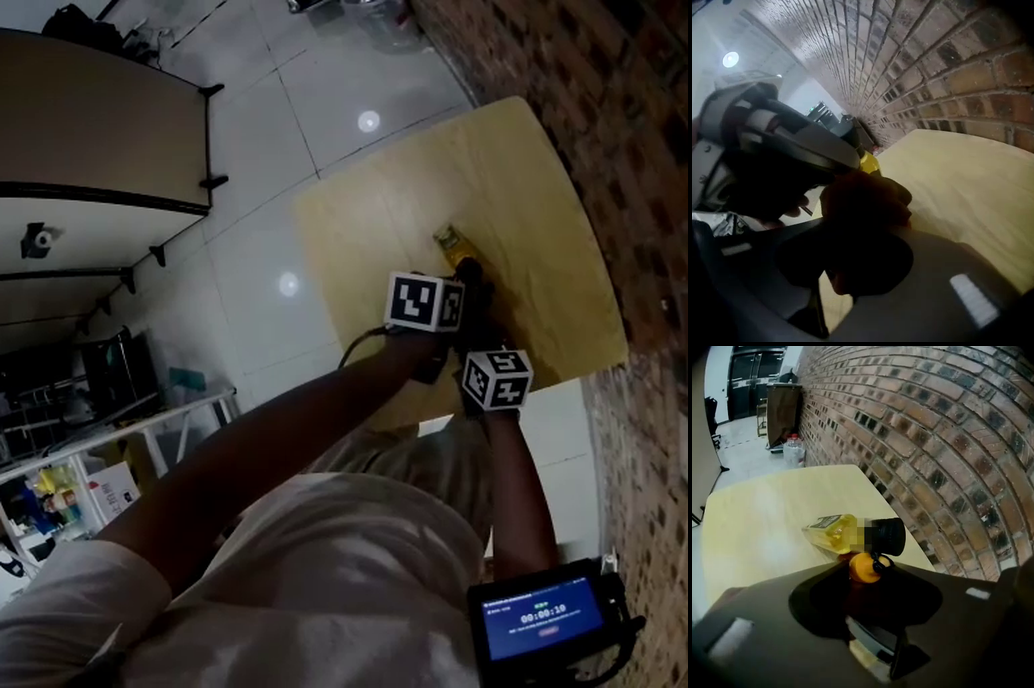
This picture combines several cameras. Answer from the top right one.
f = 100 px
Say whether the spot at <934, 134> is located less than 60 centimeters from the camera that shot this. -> yep
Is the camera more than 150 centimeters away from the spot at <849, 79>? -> nope
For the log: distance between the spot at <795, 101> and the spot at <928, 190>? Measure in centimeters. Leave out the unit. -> 625.0
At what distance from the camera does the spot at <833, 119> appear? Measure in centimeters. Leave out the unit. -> 460.8
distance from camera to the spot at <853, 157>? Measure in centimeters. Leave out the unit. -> 8.9
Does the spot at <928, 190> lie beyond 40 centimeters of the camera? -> nope
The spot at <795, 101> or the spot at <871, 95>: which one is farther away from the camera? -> spot at <795, 101>
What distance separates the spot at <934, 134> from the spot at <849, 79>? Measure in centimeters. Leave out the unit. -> 82.5
